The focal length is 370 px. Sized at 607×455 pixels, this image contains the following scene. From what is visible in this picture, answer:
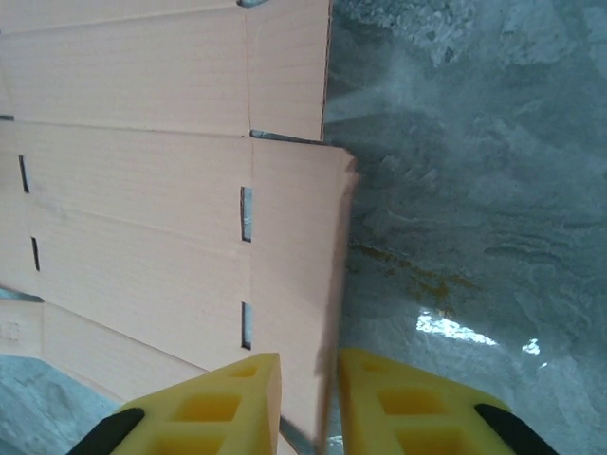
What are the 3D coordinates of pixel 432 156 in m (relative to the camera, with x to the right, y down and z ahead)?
(0.035, -0.019, 0.101)

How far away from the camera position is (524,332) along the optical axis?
3.93 inches

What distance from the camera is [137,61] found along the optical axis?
0.142 m

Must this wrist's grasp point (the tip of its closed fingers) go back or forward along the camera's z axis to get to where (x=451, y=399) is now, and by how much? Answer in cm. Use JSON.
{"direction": "back", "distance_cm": 2.8}

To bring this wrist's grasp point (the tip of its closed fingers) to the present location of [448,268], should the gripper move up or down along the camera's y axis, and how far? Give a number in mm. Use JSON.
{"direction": "up", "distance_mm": 24}

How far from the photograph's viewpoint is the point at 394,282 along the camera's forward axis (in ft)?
0.375

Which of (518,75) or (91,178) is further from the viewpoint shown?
(91,178)

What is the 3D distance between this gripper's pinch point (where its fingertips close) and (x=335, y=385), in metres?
0.048

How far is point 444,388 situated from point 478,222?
4.8cm

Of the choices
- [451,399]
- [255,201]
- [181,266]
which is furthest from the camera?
[181,266]

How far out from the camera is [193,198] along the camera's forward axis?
0.472ft

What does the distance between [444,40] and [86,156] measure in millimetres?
156

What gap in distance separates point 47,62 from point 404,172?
168 mm

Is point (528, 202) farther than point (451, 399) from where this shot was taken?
Yes

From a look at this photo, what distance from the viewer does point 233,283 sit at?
0.144m

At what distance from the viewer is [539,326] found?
9.8 cm

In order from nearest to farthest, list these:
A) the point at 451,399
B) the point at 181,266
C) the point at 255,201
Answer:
the point at 451,399, the point at 255,201, the point at 181,266

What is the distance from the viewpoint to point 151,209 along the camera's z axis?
156 millimetres

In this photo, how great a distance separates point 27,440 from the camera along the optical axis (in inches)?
11.24

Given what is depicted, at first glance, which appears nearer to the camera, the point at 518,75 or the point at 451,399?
the point at 451,399

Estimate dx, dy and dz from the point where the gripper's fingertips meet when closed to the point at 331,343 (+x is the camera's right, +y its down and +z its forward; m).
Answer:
(0.008, 0.005, 0.036)

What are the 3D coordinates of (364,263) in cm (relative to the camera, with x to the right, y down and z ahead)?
(1.9, 1.1, 11.7)

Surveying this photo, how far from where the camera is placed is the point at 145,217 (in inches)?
6.27

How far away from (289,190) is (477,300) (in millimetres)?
66

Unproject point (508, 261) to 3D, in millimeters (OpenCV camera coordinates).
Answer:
(54, 9, 98)

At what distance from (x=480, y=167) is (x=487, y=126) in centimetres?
1.0

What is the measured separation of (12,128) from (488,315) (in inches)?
9.22
